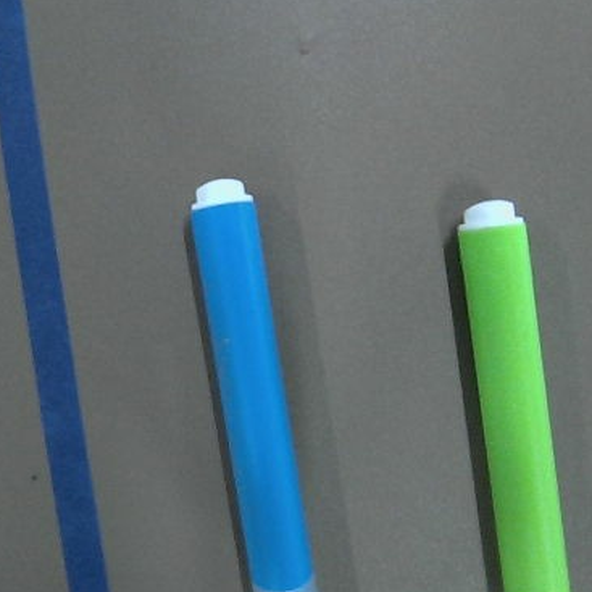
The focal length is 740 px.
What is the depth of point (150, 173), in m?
0.19
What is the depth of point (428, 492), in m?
0.19
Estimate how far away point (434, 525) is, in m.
0.19
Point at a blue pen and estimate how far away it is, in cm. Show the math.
Position in the image: (225, 229)
Edge pixels: (226, 427), (288, 417)
Size in pixels = sqrt((288 - 226)**2 + (427 - 417)**2) = 63 px
Physical size ~ 1.5 cm
Depth = focal length * physical size / size in pixels = 740 * 1.5 / 63 = 17.6 cm
